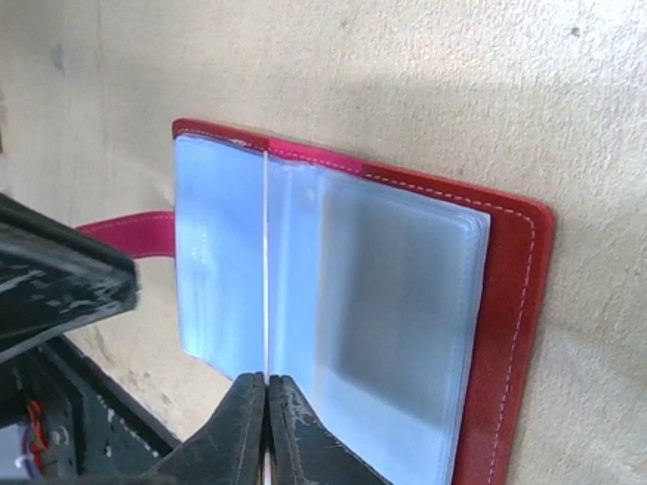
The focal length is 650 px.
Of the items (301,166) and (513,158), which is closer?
(513,158)

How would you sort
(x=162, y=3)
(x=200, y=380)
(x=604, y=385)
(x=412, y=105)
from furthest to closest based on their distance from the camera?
(x=200, y=380) → (x=162, y=3) → (x=412, y=105) → (x=604, y=385)

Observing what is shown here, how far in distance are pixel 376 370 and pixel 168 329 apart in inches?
5.53

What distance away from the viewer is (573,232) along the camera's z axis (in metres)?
0.15

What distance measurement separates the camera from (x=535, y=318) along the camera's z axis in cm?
16.1

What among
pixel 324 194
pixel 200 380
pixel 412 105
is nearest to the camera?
pixel 412 105

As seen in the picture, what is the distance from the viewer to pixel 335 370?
0.21 m

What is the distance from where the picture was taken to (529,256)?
157mm

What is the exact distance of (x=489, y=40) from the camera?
0.516 feet

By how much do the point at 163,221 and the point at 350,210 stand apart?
0.346 ft

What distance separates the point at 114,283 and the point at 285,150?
0.07 metres

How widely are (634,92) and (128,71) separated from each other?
21.5 cm

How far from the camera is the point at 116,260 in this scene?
206 millimetres

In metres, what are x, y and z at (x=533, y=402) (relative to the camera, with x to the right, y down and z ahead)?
(0.054, 0.041, 0.167)

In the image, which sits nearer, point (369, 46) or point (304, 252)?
point (369, 46)

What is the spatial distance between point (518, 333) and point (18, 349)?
0.15 meters

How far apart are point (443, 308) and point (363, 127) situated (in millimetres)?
57

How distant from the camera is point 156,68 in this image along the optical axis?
26.6cm

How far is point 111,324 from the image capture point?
35.5cm

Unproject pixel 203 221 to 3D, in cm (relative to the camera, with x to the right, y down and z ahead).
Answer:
(-4.7, -0.8, 24.8)

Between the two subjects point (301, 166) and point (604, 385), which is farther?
point (301, 166)

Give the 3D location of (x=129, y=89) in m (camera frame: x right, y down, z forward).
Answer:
(-0.087, -0.069, 0.286)

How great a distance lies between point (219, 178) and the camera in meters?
0.24
